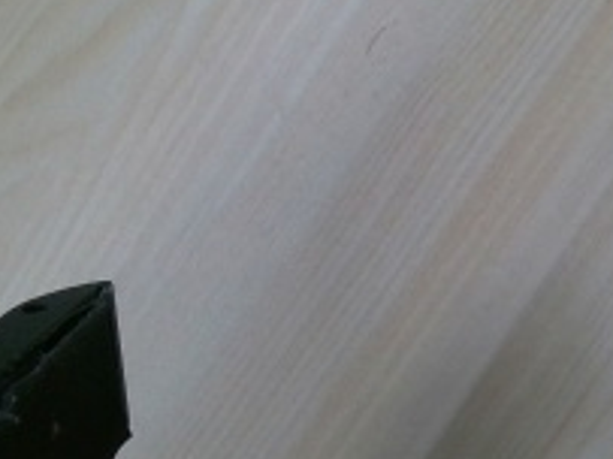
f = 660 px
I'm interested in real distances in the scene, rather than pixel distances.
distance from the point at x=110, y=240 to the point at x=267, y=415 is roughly 6.3 centimeters
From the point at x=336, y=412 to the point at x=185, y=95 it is 9.6 centimeters.
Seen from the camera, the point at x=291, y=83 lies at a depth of 18.3 centimeters.
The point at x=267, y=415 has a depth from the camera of 16.4 centimeters.
